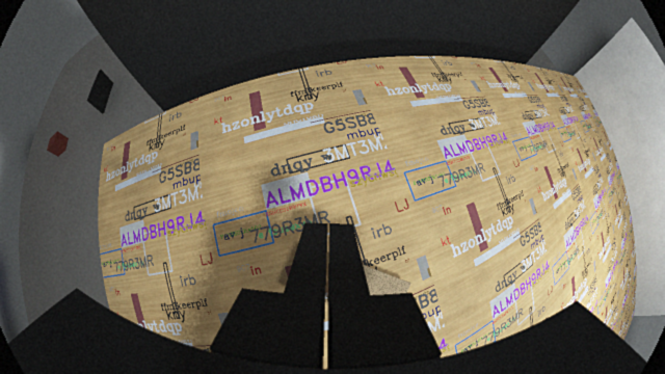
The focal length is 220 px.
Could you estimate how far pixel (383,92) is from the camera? 28.1 cm.
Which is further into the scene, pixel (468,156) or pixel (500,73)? Pixel (500,73).
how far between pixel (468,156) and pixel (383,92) 14.4 cm.
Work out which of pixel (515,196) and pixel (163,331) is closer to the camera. Pixel (163,331).
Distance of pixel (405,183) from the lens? 24.6 cm.
